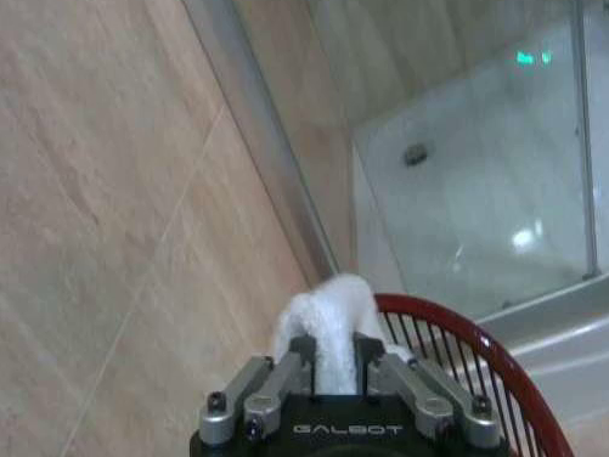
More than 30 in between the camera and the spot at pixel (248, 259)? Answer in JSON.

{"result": false}

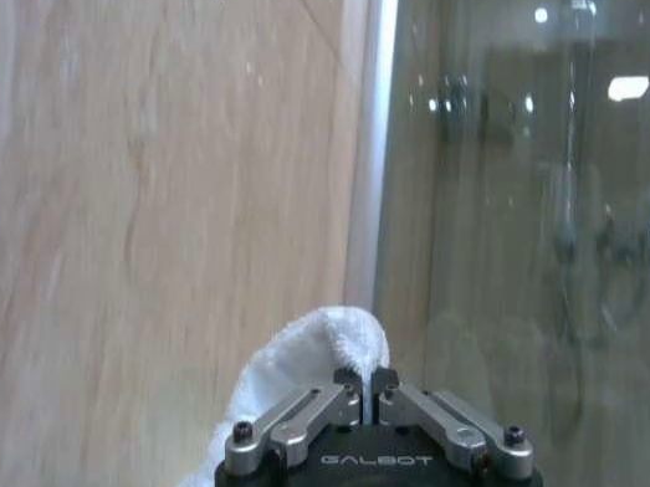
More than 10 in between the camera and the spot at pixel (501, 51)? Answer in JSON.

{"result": true}

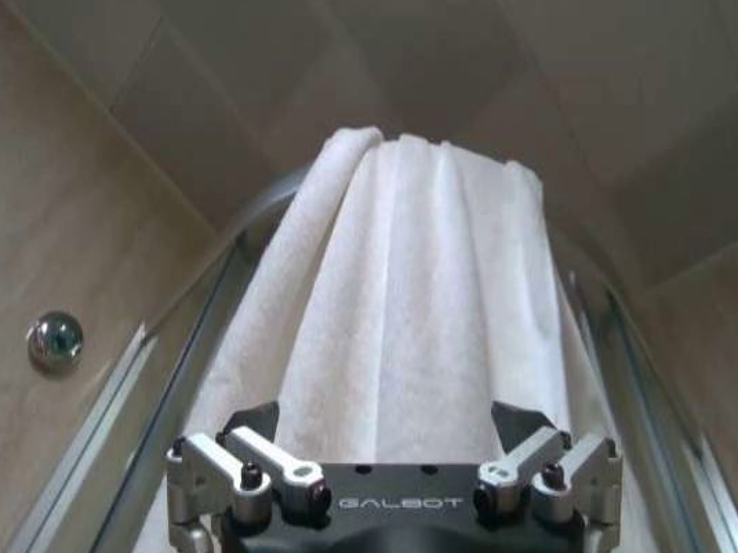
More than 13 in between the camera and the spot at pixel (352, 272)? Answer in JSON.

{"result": true}

